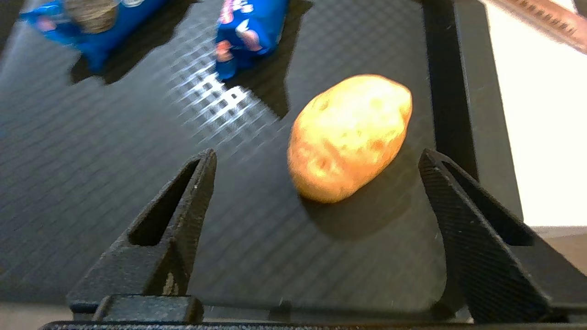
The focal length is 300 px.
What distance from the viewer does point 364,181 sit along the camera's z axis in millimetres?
176

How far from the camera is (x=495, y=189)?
182mm

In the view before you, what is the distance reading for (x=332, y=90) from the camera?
178mm

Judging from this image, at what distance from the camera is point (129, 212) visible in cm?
20.2

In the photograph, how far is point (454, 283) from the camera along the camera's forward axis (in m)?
0.19

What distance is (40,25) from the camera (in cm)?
20.4

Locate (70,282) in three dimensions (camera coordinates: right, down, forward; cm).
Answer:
(-14.2, 7.4, 18.9)

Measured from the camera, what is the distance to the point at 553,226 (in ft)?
0.67

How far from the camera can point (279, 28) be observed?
220 millimetres
